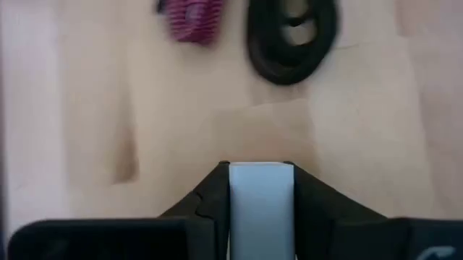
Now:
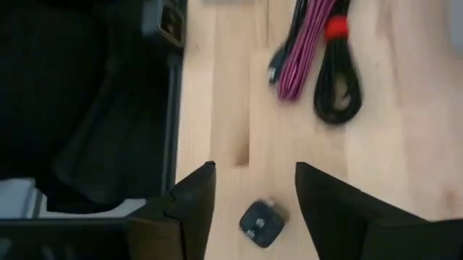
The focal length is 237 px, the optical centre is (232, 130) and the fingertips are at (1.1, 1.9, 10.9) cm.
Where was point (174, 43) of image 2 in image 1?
out of view
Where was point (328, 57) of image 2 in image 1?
out of view
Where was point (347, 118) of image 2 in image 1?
[311, 67]
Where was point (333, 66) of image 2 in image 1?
out of view
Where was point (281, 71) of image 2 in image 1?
out of view
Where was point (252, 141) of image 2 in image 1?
[139, 133]
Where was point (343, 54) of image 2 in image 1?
out of view
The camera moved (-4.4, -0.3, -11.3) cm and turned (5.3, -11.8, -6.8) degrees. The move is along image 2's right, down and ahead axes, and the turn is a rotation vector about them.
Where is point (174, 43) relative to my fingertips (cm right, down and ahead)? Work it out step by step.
In image 1: out of view, so can't triangulate
Depth: about 28.5 cm
Right of the camera = (x - centre x) * depth / focal length = (174 - 232) * 28.5 / 237 = -7.0 cm
Down from the camera = (y - centre y) * depth / focal length = (43 - 130) * 28.5 / 237 = -10.5 cm
Offset = (right, down, depth) - fingertips = (-7.0, -10.5, 28.5) - (1.1, 1.9, 10.9) = (-8.1, -12.4, 17.6) cm
Between the fingers? no
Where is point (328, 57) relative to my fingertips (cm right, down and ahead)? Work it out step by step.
In image 1: out of view, so can't triangulate
Depth: about 22.3 cm
Right of the camera = (x - centre x) * depth / focal length = (328 - 232) * 22.3 / 237 = 9.0 cm
Down from the camera = (y - centre y) * depth / focal length = (57 - 130) * 22.3 / 237 = -6.9 cm
Offset = (right, down, depth) - fingertips = (9.0, -6.9, 22.3) - (1.1, 1.9, 10.9) = (7.9, -8.8, 11.4) cm
Between the fingers? no
